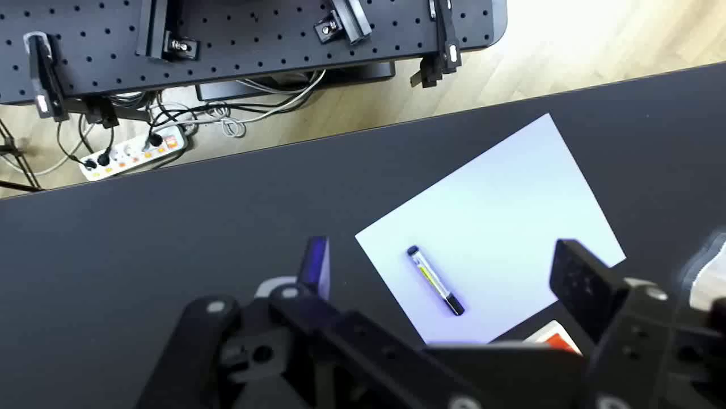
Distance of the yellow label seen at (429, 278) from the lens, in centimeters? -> about 60 centimeters
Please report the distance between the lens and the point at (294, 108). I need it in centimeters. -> about 140 centimeters
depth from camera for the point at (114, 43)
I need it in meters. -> about 0.53 meters
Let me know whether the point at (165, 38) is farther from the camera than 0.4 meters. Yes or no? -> yes
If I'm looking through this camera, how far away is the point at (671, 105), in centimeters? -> about 60 centimeters
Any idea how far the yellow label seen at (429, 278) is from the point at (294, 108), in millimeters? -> about 966 millimeters
